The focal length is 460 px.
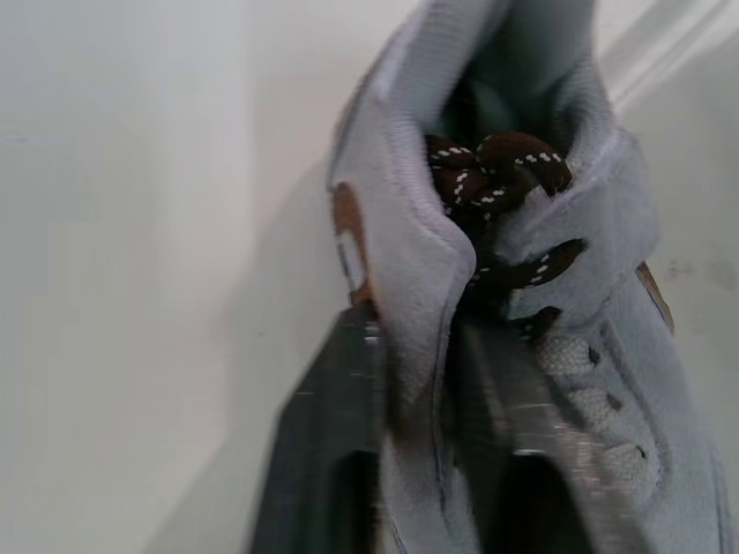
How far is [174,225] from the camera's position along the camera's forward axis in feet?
0.403

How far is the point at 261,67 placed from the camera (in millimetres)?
135

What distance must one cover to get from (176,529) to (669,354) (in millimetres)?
117

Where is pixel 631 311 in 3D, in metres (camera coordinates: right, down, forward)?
(0.052, 0.007, 0.090)

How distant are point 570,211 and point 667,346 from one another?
4.1 centimetres

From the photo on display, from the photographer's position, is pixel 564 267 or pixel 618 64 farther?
pixel 618 64

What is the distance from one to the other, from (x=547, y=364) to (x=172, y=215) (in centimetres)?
10.1

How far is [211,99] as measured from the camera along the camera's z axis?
132mm

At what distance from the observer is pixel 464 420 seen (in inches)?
2.88

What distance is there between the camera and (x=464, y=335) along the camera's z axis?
0.248 feet

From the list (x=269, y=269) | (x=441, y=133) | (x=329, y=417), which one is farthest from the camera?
(x=269, y=269)

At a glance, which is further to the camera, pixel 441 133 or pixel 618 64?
pixel 618 64

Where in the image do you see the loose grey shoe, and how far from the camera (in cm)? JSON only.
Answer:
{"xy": [542, 287], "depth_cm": 8.1}

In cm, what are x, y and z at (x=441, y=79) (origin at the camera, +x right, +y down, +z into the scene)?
(1.2, -3.4, 7.9)

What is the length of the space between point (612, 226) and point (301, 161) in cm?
8.3

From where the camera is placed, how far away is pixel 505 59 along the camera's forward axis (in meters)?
0.084

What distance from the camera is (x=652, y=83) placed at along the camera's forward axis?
0.478 feet

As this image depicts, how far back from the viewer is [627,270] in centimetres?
8.6
